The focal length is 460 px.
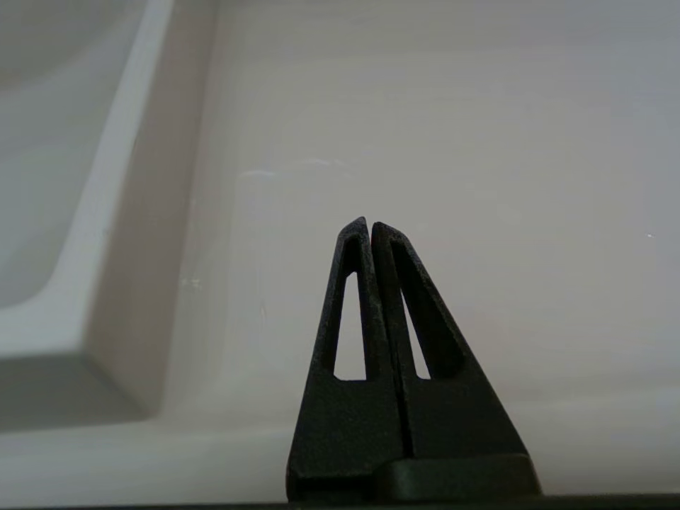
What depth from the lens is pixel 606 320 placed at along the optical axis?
197mm

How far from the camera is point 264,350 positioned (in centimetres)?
19.5

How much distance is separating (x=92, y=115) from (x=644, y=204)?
355 mm

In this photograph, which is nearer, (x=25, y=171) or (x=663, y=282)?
(x=663, y=282)

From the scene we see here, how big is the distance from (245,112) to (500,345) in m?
0.205

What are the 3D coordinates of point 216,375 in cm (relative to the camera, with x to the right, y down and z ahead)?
(-5.2, 5.0, 19.0)

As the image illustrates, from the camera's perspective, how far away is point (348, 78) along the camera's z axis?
30.7cm

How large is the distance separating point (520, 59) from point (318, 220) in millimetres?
195

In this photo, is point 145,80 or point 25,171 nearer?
point 145,80

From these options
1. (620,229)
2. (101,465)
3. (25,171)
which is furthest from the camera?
(25,171)

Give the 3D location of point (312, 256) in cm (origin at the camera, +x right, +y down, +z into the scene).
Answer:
(-1.4, 0.1, 22.3)

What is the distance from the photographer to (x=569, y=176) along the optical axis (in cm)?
24.8

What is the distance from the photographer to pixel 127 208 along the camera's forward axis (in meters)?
0.167

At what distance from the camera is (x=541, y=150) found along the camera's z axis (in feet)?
0.855

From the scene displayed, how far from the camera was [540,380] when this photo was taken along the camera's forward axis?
183 mm

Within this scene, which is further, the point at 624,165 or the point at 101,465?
the point at 624,165

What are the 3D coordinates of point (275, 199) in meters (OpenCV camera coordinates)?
(-0.035, -0.030, 0.246)

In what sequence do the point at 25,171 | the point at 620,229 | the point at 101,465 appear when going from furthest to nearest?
the point at 25,171
the point at 620,229
the point at 101,465

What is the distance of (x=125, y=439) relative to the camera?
0.174 meters

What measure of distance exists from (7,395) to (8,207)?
6.84 inches

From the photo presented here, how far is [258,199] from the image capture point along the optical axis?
0.809 ft

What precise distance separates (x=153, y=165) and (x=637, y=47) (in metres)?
0.330

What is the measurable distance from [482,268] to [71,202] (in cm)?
24.0
